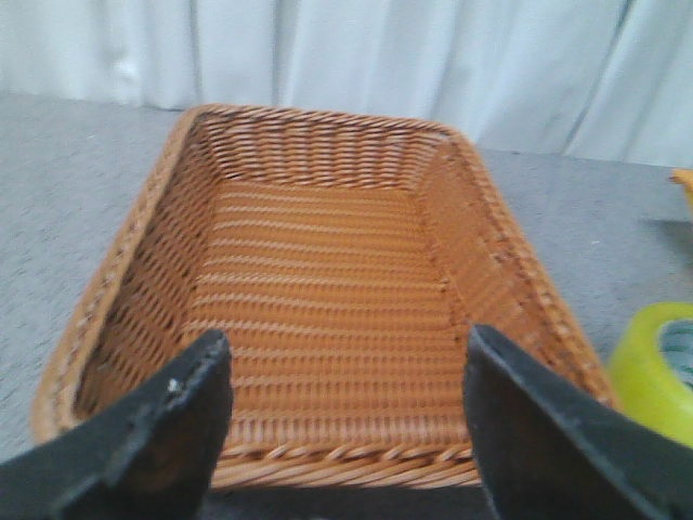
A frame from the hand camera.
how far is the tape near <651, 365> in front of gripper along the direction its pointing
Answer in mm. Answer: 158 millimetres
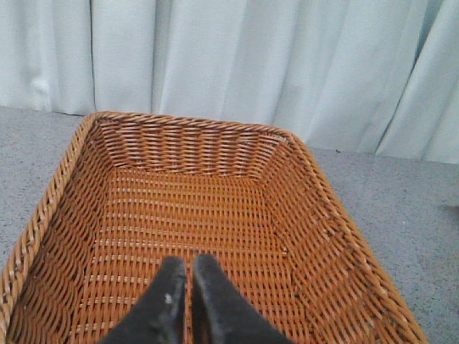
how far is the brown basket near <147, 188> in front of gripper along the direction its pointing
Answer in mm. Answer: 318 millimetres
